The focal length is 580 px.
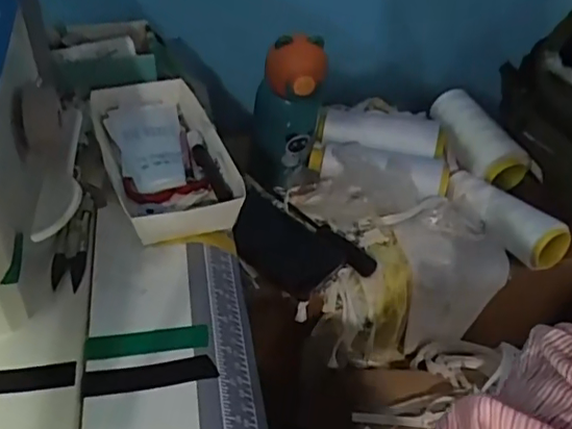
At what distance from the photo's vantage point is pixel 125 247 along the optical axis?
431mm

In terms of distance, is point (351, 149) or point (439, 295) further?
point (351, 149)

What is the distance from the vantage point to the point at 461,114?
2.959 feet

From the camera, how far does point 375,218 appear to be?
722 mm

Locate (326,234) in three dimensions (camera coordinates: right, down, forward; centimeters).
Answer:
(4.9, 2.5, 70.7)

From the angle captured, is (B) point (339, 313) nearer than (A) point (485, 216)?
Yes

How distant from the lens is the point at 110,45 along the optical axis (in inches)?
21.97

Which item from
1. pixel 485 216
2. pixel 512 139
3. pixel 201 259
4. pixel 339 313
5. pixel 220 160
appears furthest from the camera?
pixel 512 139

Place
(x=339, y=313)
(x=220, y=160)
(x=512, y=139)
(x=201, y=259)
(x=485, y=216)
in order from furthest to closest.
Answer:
(x=512, y=139) → (x=485, y=216) → (x=339, y=313) → (x=220, y=160) → (x=201, y=259)

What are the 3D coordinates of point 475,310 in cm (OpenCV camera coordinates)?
(24.0, 12.2, 74.6)

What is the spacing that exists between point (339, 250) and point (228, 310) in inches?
11.51

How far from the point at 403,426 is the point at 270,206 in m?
0.301

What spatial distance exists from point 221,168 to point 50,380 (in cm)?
21.3

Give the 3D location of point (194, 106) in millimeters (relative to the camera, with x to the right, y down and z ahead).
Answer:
(-85, -100, 539)

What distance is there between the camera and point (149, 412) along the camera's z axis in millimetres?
332

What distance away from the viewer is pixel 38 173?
36.2 cm

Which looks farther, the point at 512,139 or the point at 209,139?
the point at 512,139

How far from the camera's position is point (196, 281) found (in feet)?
1.357

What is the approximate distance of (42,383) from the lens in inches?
13.52

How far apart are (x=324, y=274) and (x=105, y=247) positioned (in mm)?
315

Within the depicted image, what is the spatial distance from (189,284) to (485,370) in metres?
0.478

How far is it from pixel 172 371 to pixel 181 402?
0.022 metres

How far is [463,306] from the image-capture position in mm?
735
